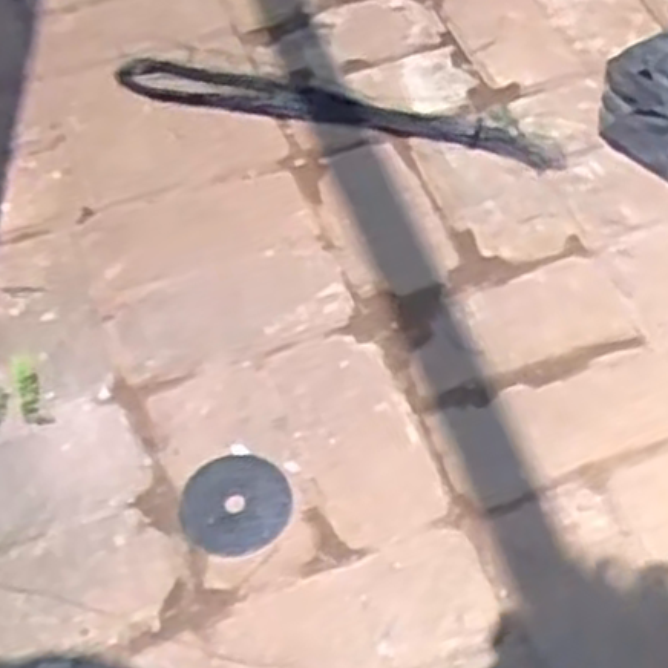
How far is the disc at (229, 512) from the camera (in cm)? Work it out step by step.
Edge pixels: (178, 505), (294, 505)
Actual size ≈ 9.2 cm
Apparent size = 294 − 178 = 116 px
Focal length ≈ 1180 px
Depth = focal length × actual size ÷ apparent size = 1180 × 9.2 ÷ 116 = 93.6 cm
